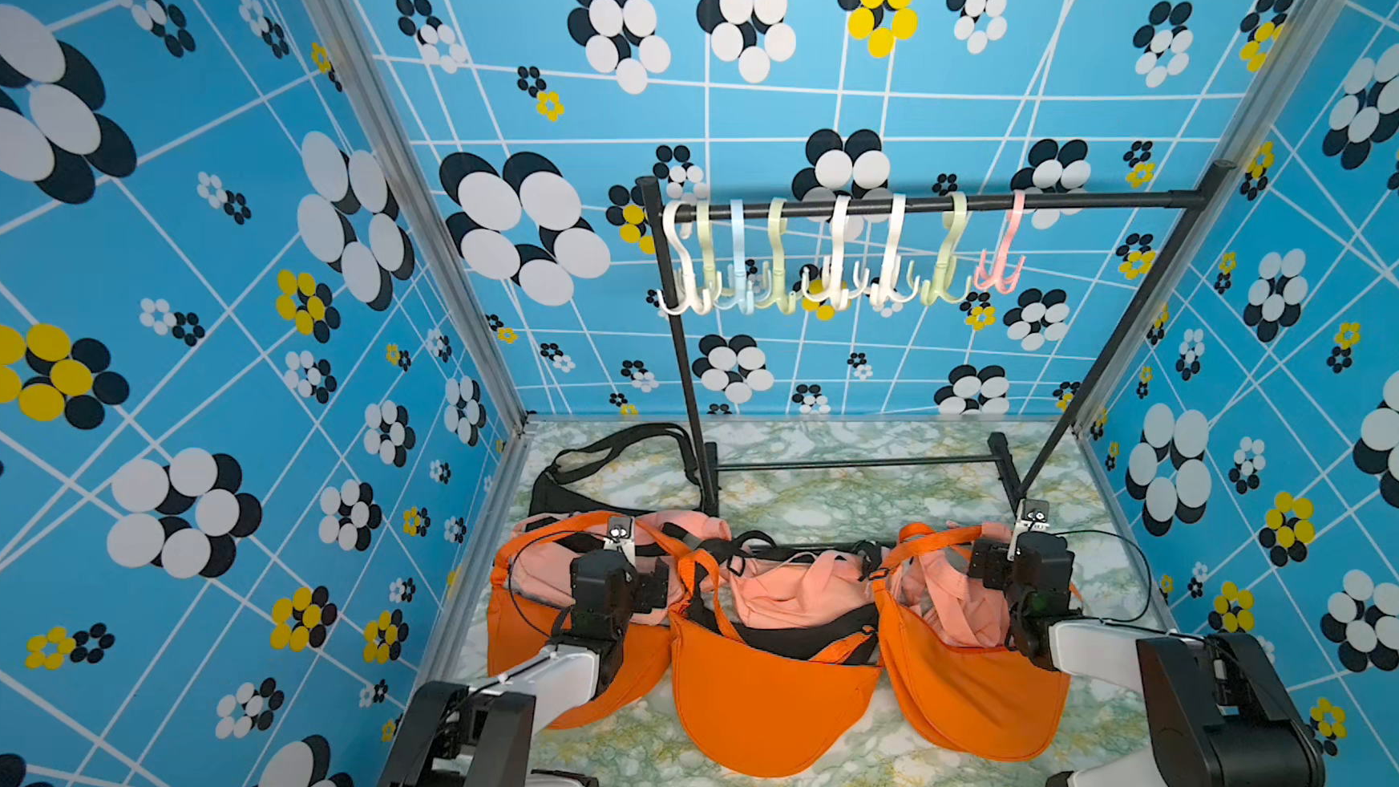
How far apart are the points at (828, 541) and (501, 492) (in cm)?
64.0
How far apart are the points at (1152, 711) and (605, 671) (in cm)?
53.8
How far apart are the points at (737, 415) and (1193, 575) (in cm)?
86.1
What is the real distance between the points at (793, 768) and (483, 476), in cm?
79.1
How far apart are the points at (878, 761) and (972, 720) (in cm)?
14.3
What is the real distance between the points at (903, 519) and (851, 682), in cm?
33.9
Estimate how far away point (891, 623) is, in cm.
81.5
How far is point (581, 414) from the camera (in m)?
1.271
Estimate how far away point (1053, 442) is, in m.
0.965
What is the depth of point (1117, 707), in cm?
85.9
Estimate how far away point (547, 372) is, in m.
1.187
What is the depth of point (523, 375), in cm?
117.8
